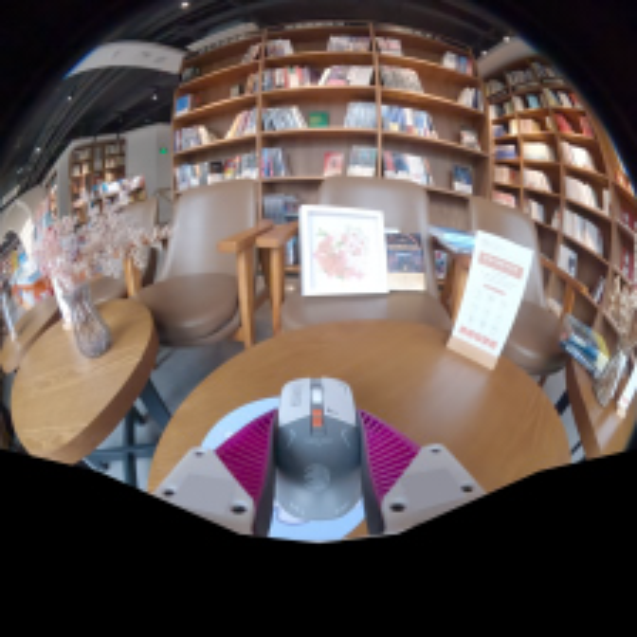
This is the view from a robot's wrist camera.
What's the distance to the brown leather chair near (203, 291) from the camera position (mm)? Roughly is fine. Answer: 833
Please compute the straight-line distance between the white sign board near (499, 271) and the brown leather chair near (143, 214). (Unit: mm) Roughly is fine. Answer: 1487
